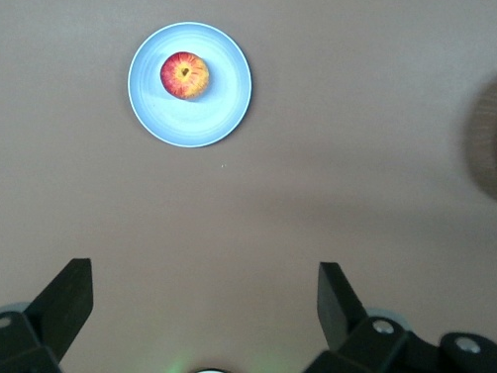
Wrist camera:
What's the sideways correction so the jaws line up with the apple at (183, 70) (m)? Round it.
0.06 m to the left
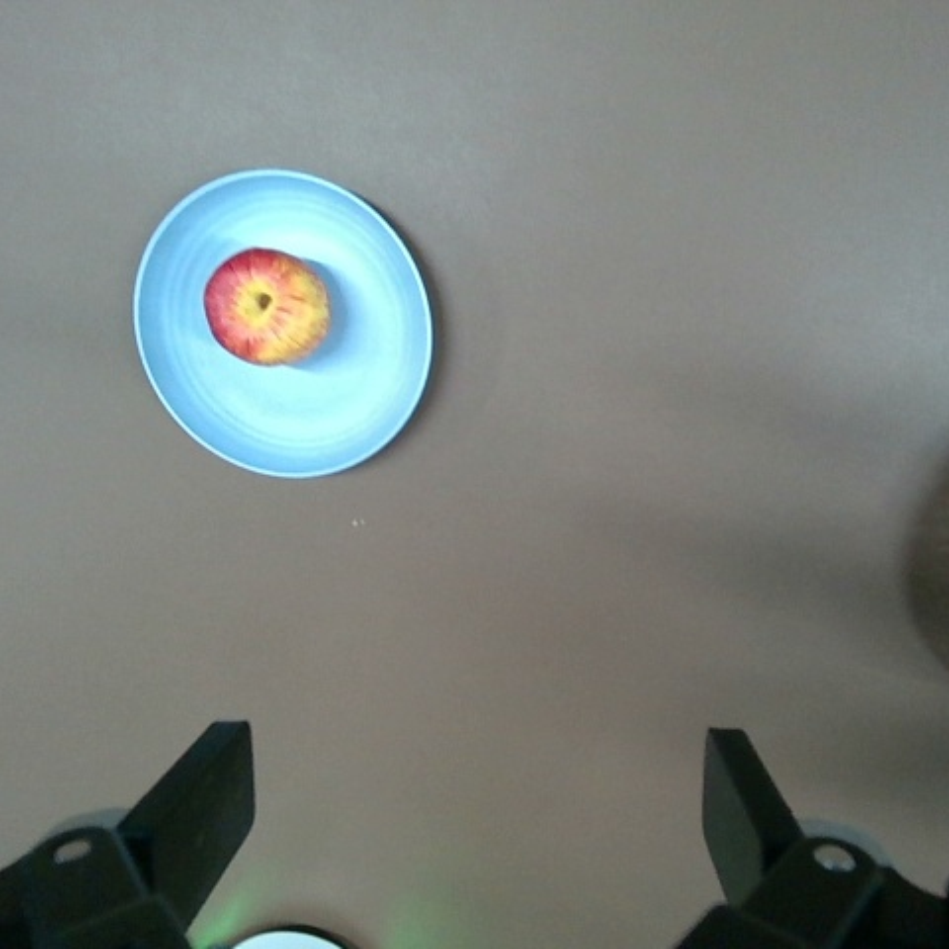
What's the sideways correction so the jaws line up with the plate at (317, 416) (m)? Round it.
0.14 m to the left
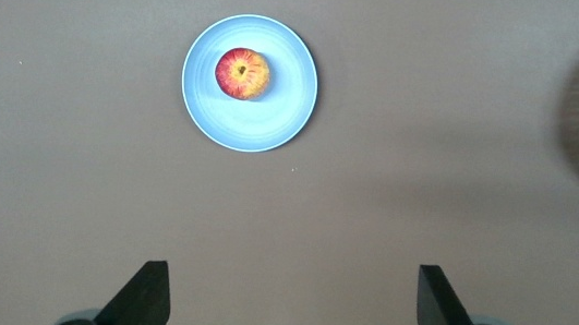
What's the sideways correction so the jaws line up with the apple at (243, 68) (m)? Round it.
0.09 m to the left
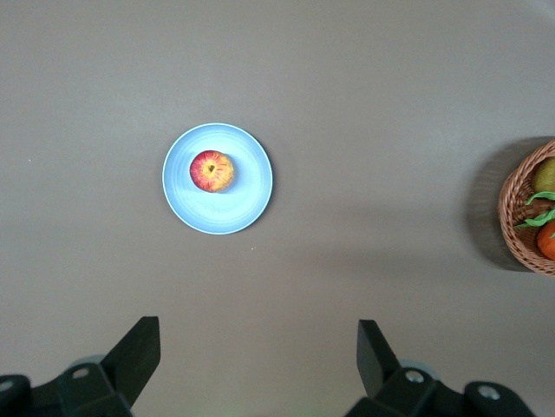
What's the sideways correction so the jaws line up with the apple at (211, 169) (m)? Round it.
0.11 m to the left
